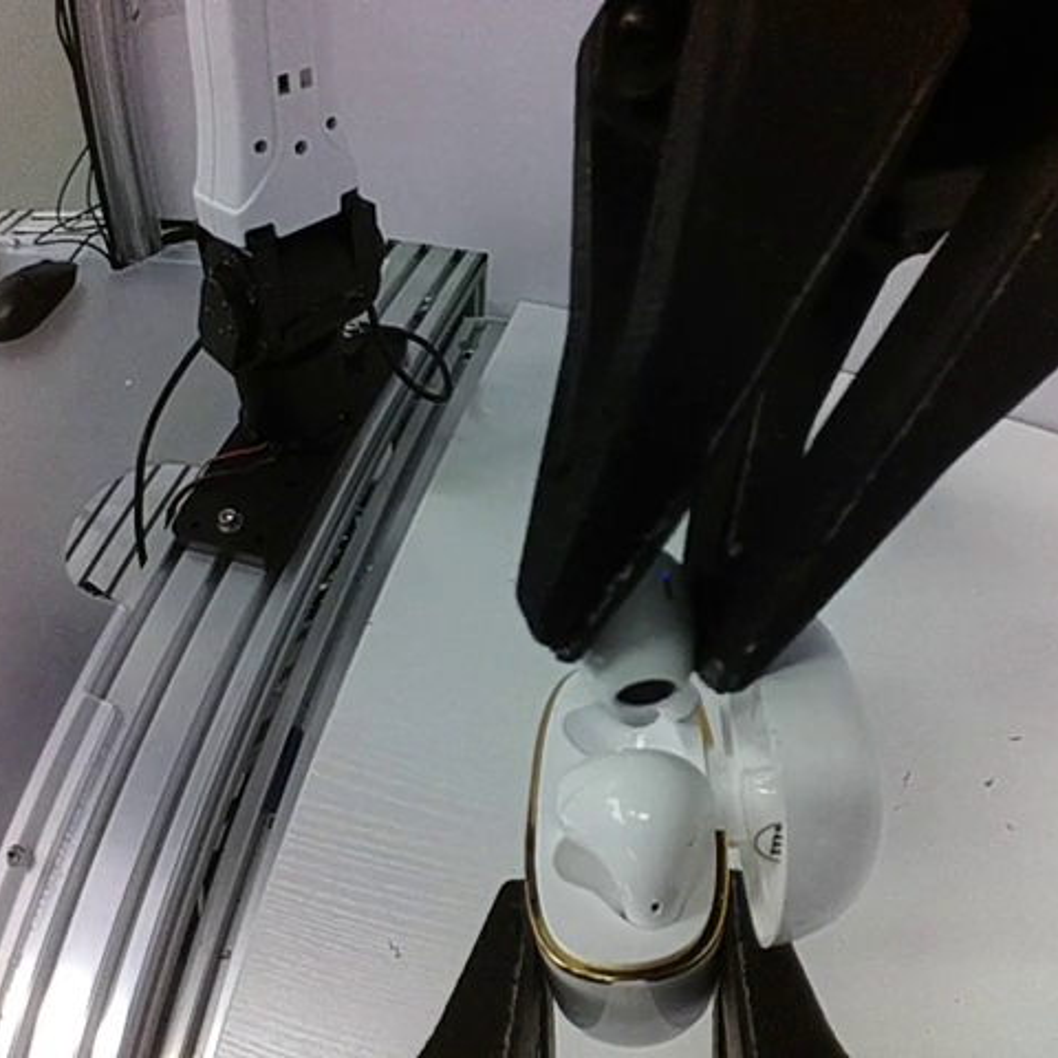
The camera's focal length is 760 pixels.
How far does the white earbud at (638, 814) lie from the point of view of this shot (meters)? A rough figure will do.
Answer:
The z-distance from the camera to the white earbud at (638, 814) is 0.07 m.
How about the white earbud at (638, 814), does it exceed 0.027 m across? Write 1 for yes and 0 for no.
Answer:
0
